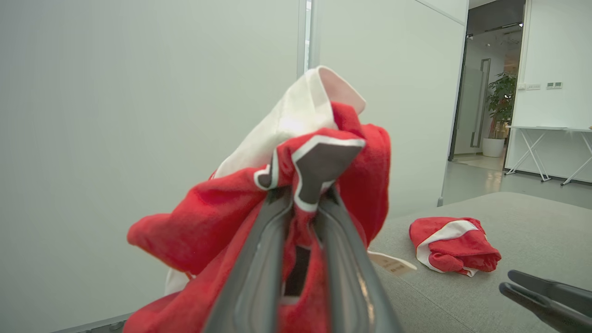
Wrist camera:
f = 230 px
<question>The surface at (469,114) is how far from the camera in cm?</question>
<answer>390.5 cm</answer>
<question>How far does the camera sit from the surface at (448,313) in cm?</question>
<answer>39.6 cm</answer>
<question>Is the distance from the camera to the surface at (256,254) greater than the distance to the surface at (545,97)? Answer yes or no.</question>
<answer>no</answer>
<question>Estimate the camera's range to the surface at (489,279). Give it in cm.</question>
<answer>43.6 cm</answer>
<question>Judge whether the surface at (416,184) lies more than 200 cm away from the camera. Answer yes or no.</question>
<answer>no</answer>
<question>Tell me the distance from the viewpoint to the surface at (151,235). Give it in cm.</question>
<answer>10.0 cm</answer>
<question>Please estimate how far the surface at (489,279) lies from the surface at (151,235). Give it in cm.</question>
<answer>59.9 cm</answer>
